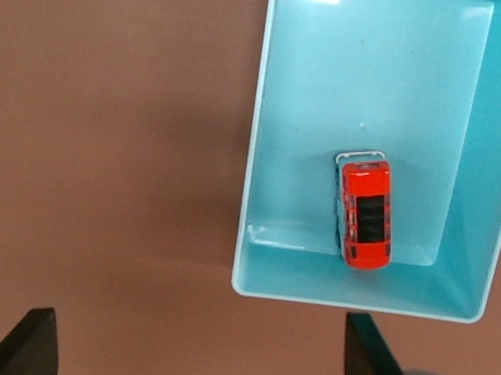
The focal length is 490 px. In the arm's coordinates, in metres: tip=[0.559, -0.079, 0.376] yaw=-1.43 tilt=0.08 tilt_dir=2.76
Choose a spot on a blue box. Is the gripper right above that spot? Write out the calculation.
Blue box: at (407, 56)
Spot straight below the gripper: (237, 138)
Error right in the picture ≈ 0.177 m
Error up in the picture ≈ 0.085 m
Picture right, in the arm's axes = (cos(yaw), sin(yaw)) = (cos(-1.43), sin(-1.43)) = (0.140, -0.990)
Picture up, in the arm's axes = (-sin(yaw), cos(yaw)) = (0.990, 0.140)
Move = error right × picture right + error up × picture up = 0.177 × (0.140, -0.990) + 0.085 × (0.990, 0.140) = (0.109, -0.163) m
New position = tip + move = (0.559, -0.079) + (0.109, -0.163) = (0.668, -0.242) m
Length of the move = √(0.109² + (-0.163)²) = 0.196 m
Lined up (within 0.02 m)? 0.196 ≥ 0.02, so no
